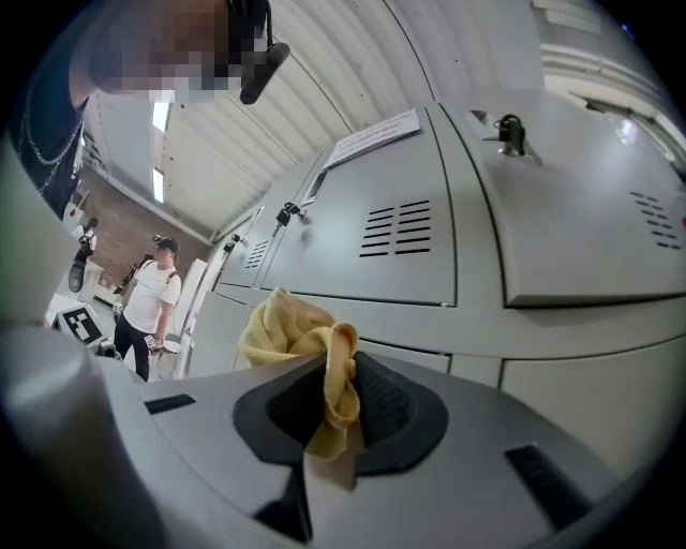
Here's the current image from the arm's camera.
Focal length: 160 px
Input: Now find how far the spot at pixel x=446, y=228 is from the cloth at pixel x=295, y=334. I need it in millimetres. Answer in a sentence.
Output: The real-world distance between the cloth at pixel x=295, y=334 and the spot at pixel x=446, y=228 is approximately 144mm.
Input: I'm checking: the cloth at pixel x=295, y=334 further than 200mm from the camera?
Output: No.
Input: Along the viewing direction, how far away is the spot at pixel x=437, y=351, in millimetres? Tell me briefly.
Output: The depth of the spot at pixel x=437, y=351 is 88mm.
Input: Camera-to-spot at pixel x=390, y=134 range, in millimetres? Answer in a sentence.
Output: The spot at pixel x=390, y=134 has a depth from the camera of 240mm.
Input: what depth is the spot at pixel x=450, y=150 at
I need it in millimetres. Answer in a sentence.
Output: Along the camera's viewing axis, the spot at pixel x=450, y=150 is 149mm out.
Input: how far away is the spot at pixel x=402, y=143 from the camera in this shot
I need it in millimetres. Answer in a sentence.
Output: The spot at pixel x=402, y=143 appears at a camera distance of 210mm.
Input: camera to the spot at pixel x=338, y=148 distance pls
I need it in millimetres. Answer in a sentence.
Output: In this image, the depth of the spot at pixel x=338, y=148 is roughly 350mm.
